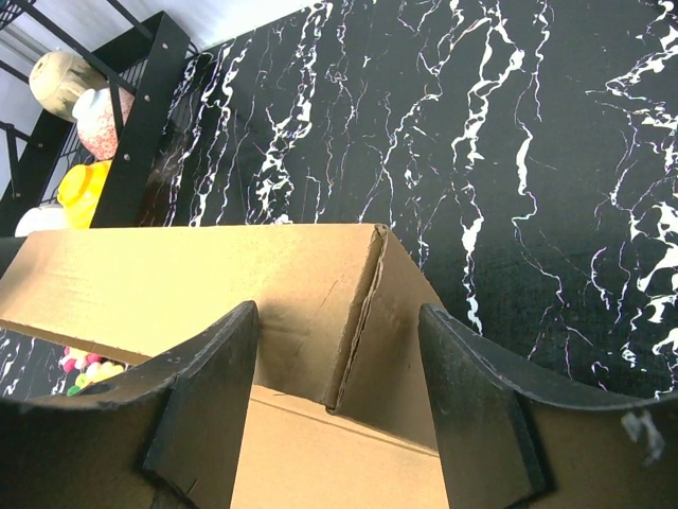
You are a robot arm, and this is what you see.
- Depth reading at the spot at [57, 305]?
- About 21.3cm
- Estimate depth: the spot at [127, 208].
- About 50.7cm
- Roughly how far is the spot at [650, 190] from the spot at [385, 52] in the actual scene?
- About 28.6cm
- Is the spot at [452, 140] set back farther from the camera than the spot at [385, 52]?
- No
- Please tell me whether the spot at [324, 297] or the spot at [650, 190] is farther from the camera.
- The spot at [650, 190]
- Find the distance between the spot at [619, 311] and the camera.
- About 24.6cm
